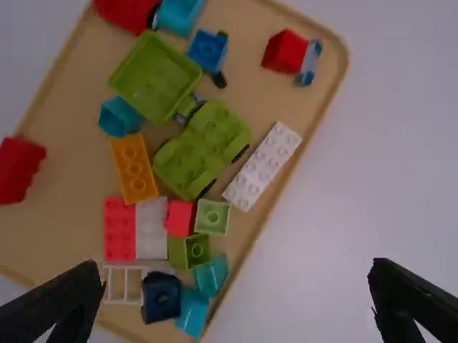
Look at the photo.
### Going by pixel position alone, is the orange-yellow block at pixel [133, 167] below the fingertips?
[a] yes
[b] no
[b] no

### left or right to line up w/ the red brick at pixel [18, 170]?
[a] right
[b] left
[b] left

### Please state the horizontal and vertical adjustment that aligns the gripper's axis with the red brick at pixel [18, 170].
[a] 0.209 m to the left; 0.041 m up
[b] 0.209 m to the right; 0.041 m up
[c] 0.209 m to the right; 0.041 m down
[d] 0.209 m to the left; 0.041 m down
[d] 0.209 m to the left; 0.041 m down

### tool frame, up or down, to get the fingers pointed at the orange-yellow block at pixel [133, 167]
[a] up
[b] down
[b] down

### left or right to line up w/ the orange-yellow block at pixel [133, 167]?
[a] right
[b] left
[b] left

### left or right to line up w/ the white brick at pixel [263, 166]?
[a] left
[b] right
[b] right

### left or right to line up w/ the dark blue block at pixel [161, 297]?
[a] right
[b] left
[b] left

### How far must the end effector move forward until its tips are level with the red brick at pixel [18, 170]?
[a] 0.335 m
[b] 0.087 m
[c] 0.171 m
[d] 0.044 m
[c] 0.171 m

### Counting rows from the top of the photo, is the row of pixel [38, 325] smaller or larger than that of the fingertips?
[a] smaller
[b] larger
[b] larger

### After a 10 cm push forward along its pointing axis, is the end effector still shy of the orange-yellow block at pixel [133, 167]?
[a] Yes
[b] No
[a] Yes

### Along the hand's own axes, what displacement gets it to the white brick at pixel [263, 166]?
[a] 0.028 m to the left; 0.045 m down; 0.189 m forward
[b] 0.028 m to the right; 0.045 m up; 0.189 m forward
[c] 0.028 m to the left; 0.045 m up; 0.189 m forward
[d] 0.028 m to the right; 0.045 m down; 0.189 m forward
[d] 0.028 m to the right; 0.045 m down; 0.189 m forward

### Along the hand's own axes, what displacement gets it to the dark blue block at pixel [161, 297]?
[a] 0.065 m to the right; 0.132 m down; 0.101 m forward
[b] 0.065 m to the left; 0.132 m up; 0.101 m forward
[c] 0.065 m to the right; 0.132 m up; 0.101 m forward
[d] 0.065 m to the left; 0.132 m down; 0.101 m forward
[d] 0.065 m to the left; 0.132 m down; 0.101 m forward

